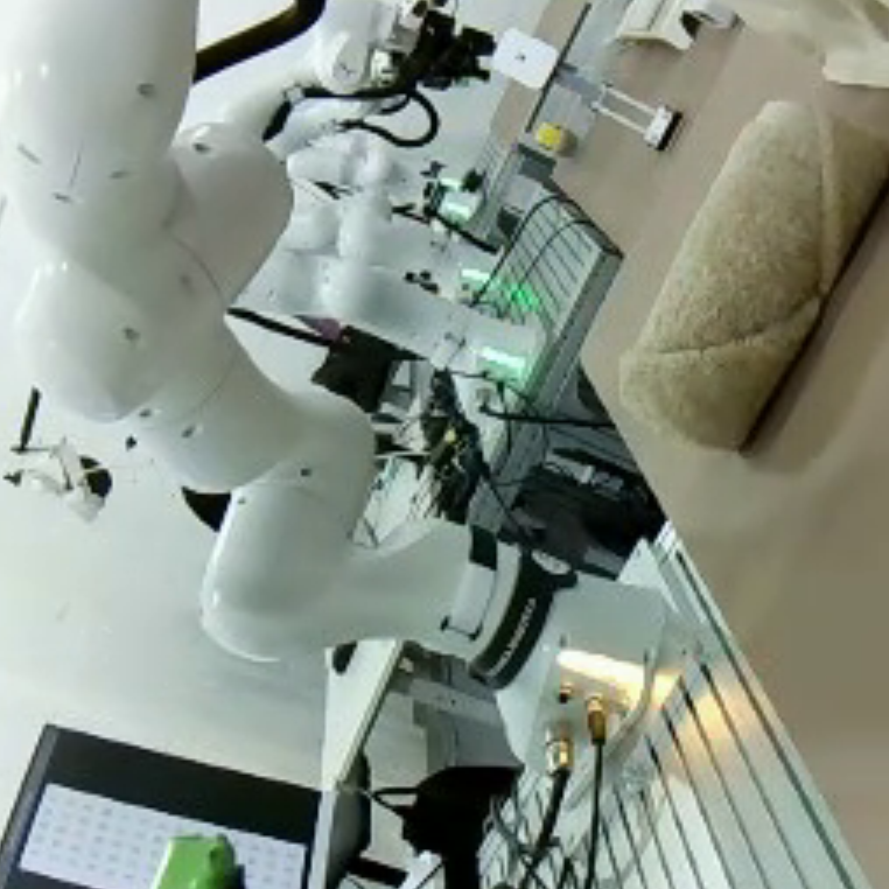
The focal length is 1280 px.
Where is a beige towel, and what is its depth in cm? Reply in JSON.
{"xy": [761, 260], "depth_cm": 70.7}
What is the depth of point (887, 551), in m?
0.570
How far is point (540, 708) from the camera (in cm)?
110.9
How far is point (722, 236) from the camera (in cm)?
71.4
